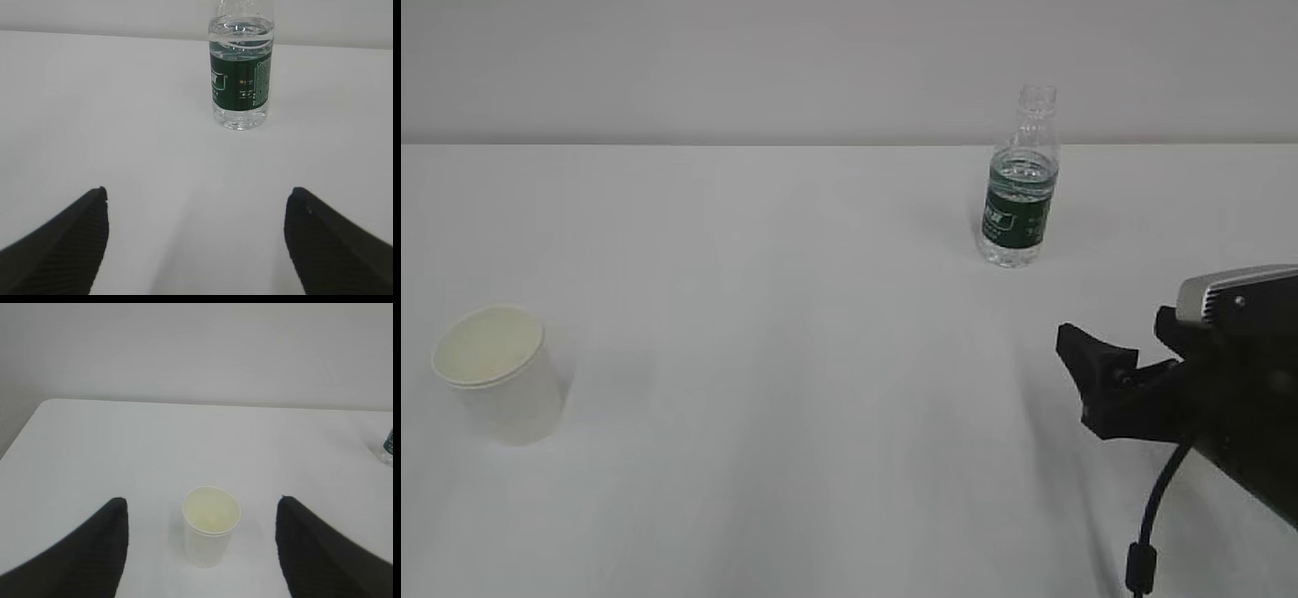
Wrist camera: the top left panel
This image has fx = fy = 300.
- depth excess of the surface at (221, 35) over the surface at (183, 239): 43 millimeters
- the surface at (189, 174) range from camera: 274 millimeters
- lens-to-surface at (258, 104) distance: 299 millimeters
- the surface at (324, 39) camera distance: 485 millimeters
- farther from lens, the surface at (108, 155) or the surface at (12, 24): the surface at (12, 24)
